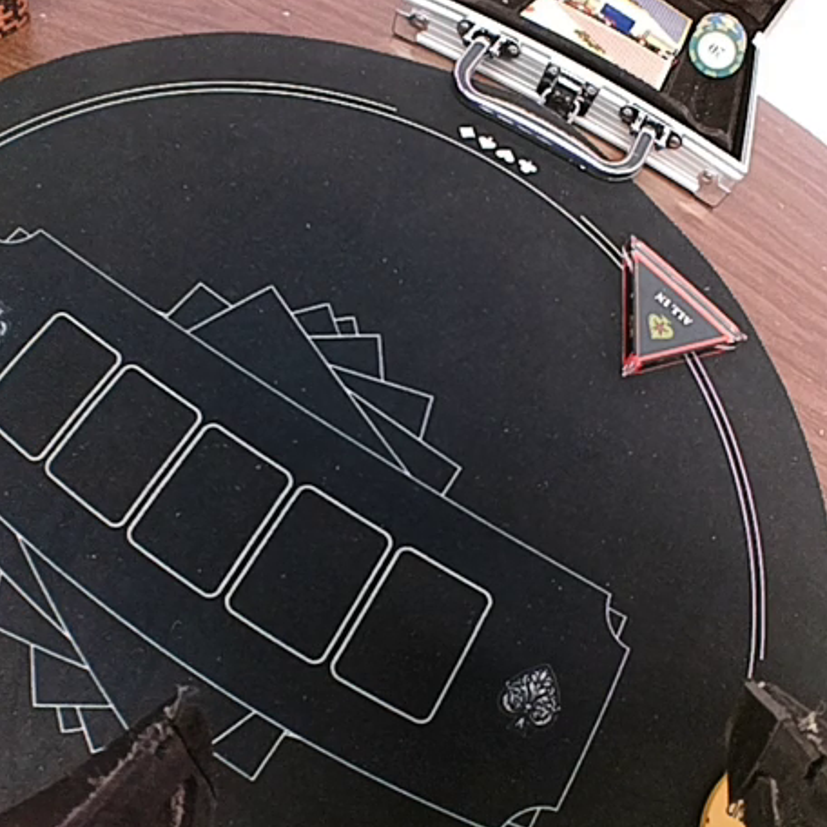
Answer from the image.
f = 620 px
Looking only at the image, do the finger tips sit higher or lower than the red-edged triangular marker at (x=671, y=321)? lower
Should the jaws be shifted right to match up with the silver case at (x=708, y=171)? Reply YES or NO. YES
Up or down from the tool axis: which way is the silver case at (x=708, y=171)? up
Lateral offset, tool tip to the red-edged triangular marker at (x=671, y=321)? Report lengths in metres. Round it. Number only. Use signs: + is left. -0.08
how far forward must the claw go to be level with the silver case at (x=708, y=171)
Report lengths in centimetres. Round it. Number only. 25
